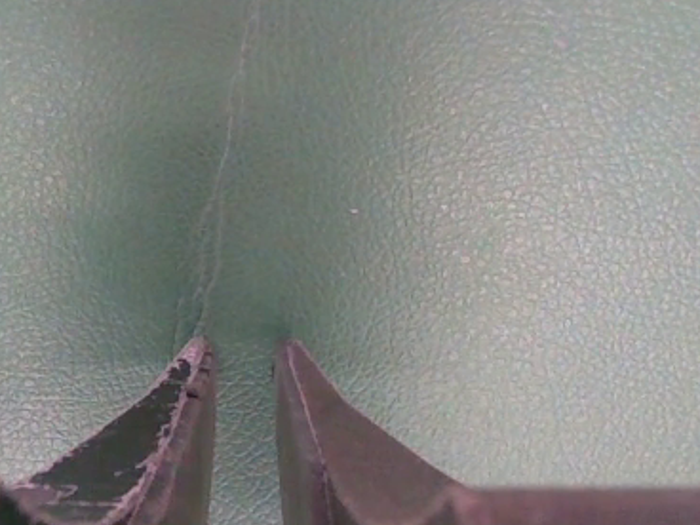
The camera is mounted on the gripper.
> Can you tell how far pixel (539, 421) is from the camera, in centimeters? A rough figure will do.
16 centimeters.
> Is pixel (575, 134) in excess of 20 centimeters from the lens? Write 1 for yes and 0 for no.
0
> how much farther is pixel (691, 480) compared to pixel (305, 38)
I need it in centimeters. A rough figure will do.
2 centimeters.
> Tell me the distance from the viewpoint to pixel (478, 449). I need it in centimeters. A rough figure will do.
16 centimeters.
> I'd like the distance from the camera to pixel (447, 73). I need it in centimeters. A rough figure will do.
14 centimeters.
